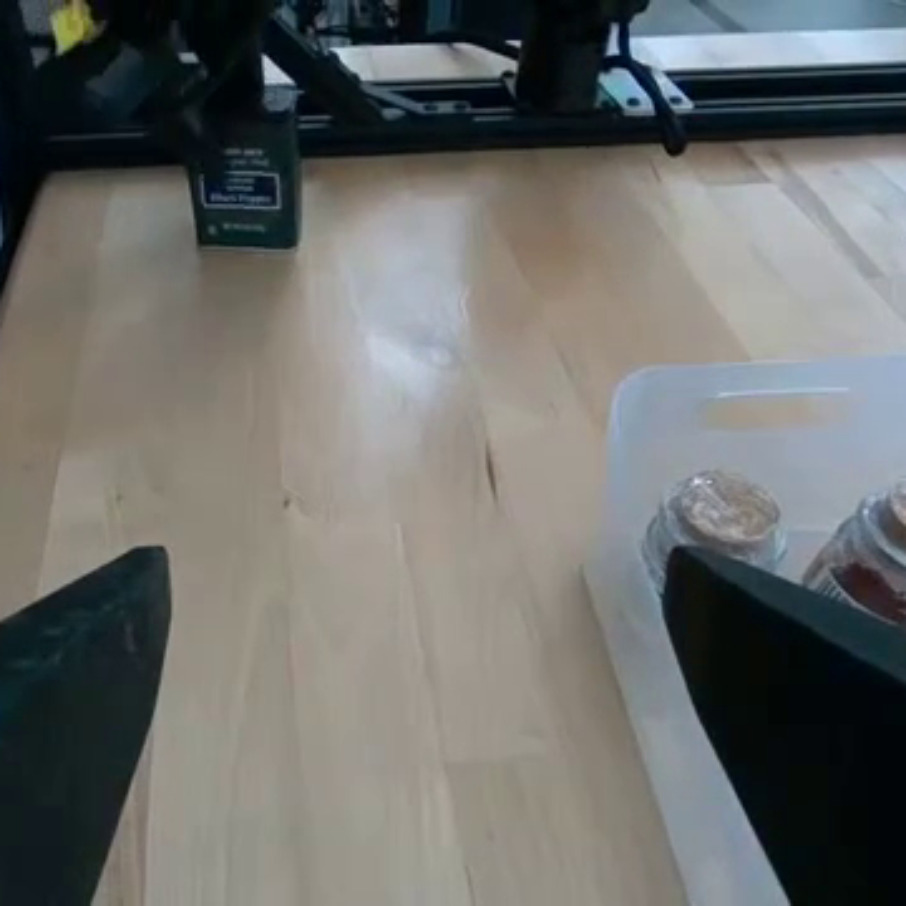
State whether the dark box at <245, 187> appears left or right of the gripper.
left
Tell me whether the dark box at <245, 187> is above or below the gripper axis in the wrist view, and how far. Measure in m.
up: 0.035 m
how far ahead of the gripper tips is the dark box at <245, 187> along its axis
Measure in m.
0.363 m
